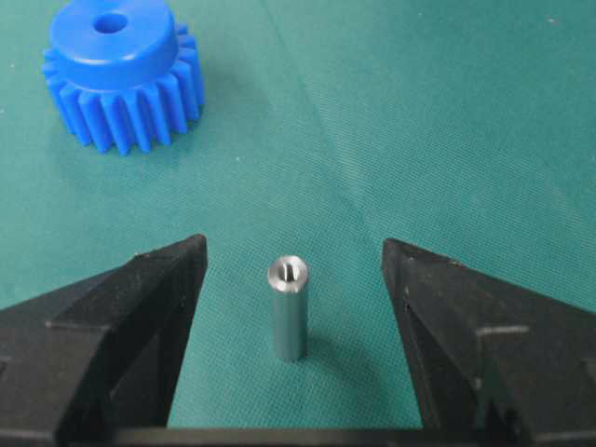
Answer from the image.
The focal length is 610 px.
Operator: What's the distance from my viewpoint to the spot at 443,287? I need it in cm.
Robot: Approximately 11.6 cm.
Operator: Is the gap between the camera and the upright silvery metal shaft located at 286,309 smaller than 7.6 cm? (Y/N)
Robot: N
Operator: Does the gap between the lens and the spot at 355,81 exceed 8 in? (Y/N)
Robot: Y
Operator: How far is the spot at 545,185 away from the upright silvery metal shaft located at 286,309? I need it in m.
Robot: It comes to 0.137 m.
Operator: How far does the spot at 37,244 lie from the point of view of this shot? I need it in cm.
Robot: I'd say 23.6 cm.
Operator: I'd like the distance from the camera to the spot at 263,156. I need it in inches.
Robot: Approximately 10.3 in.
